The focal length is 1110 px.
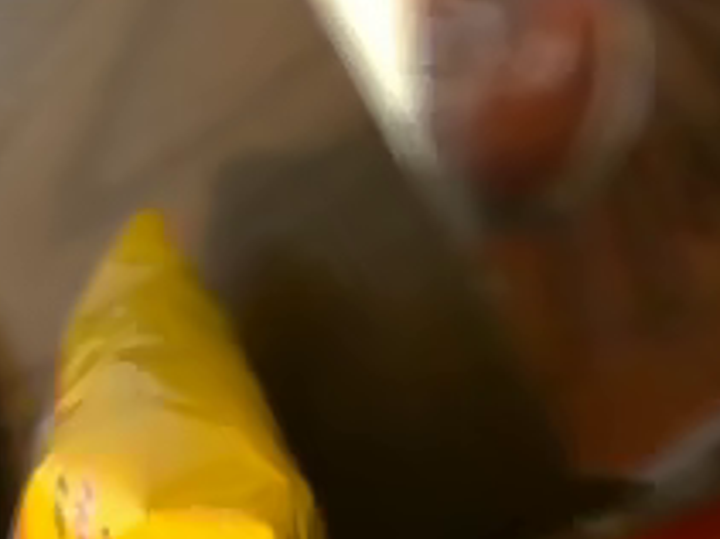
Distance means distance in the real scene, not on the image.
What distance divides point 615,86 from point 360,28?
0.140 feet

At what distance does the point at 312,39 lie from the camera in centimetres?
20.2

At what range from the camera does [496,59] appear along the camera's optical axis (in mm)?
136

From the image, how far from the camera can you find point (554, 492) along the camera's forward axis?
0.151 meters

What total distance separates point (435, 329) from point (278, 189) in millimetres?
49

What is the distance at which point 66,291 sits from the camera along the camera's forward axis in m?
0.259

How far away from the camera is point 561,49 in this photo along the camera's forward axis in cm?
13.0

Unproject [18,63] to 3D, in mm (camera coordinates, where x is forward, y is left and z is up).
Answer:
(294, 93, 56)

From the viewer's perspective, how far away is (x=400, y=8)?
14.9 centimetres

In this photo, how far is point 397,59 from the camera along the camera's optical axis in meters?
0.149

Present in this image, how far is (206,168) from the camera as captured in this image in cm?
22.2

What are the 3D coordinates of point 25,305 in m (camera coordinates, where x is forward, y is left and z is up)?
(0.276, 0.086, -0.009)

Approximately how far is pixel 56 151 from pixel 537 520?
168 millimetres

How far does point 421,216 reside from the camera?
0.579 feet

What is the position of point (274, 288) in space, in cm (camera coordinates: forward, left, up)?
(20.1, 1.6, -0.4)
